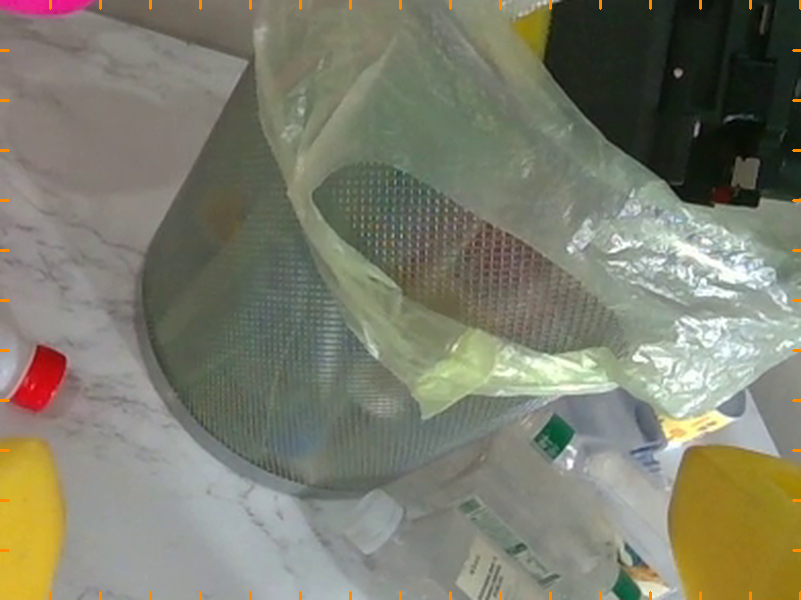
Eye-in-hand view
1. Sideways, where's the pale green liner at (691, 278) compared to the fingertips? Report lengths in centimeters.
It comes to 9.3cm to the right.
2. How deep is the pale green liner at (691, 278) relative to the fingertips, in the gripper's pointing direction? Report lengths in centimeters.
Approx. 12.9cm.
